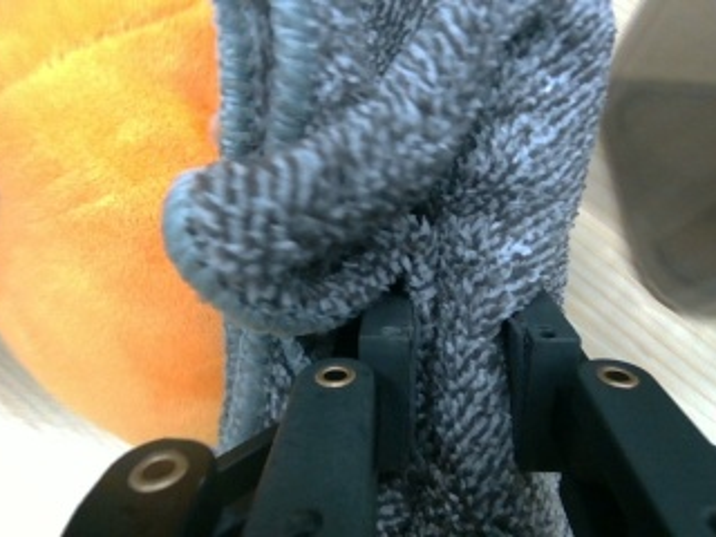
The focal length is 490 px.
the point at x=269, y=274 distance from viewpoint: 7.1cm
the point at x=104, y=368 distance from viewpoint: 11.1cm
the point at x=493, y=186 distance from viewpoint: 8.0cm
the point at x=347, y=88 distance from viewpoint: 7.5cm
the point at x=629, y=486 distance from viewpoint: 4.9cm
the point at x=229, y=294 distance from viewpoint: 7.0cm
